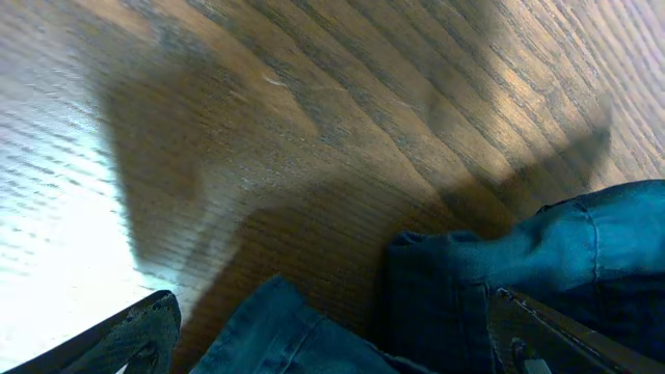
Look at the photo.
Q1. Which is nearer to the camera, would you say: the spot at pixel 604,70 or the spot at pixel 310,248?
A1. the spot at pixel 310,248

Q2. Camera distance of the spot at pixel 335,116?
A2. about 13.2 centimetres

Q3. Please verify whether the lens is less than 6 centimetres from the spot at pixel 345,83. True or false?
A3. false

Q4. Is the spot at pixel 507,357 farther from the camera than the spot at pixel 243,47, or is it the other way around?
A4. the spot at pixel 243,47

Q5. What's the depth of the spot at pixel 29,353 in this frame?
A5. about 11.8 centimetres

